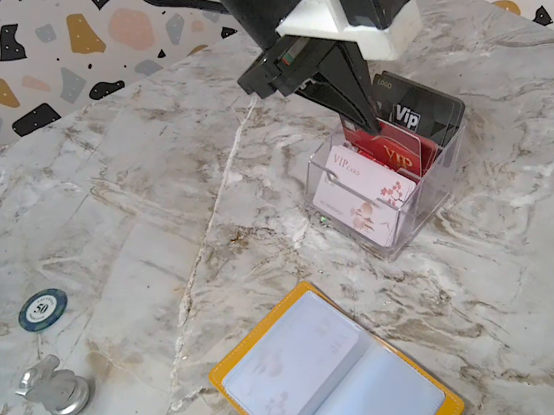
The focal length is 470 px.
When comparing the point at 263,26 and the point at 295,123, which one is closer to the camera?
the point at 263,26

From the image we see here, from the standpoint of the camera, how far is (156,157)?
54.9 centimetres

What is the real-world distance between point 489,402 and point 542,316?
0.077 m

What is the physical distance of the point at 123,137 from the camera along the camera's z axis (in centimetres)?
58.7

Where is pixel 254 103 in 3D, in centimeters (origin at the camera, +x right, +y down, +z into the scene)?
(-2.2, -11.4, 57.7)

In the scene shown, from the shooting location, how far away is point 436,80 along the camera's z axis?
1.749 feet

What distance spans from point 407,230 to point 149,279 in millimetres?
232

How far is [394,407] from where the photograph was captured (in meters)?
0.297

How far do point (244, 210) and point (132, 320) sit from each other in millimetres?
136

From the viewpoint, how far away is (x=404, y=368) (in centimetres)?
31.2

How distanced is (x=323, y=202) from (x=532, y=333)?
0.202 metres

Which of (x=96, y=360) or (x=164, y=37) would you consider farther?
(x=164, y=37)

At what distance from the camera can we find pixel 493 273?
35.3 centimetres

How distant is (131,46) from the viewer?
71.6 cm

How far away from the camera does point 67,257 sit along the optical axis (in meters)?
0.476

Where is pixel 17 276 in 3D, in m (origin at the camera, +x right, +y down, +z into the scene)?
(-0.239, 0.063, 0.475)
